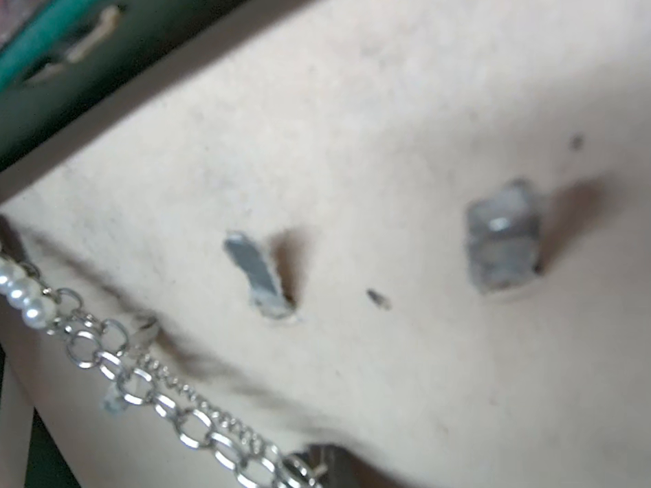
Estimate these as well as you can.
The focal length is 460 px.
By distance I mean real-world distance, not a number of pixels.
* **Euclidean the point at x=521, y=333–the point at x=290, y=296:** 0.039 m
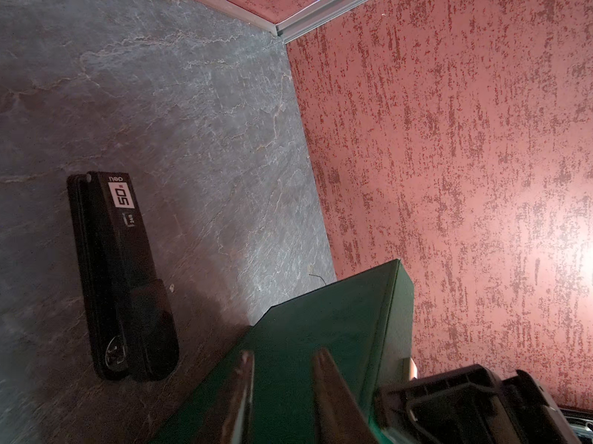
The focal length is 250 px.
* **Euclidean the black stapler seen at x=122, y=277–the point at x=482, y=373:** 0.226 m
